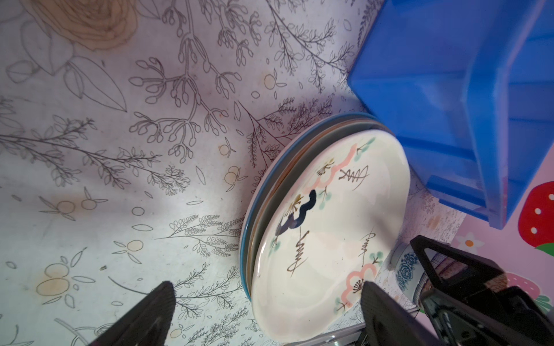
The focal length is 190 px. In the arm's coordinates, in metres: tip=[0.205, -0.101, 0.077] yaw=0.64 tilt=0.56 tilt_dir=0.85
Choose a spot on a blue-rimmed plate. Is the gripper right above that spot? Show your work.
Blue-rimmed plate: pixel (254, 203)
Spot straight below the gripper: (219, 222)
Offset right in the image ≈ 0.019 m
Offset up in the image ≈ 0.019 m
Image right, in the arm's axes = (cos(yaw), sin(yaw)) = (cos(0.64), sin(0.64)) = (0.802, 0.597)
Image up, in the arm's axes = (-sin(yaw), cos(yaw)) = (-0.597, 0.802)
Move = offset right · image right + offset up · image up = 0.019 · (0.802, 0.597) + 0.019 · (-0.597, 0.802) = (0.004, 0.027) m
Goal = tip + move = (0.205, -0.101) + (0.004, 0.027) = (0.209, -0.074) m
Distance to move = √(0.004² + 0.027²) = 0.027 m
Lined up (within 0.02 m)? 0.027 ≥ 0.02, so no
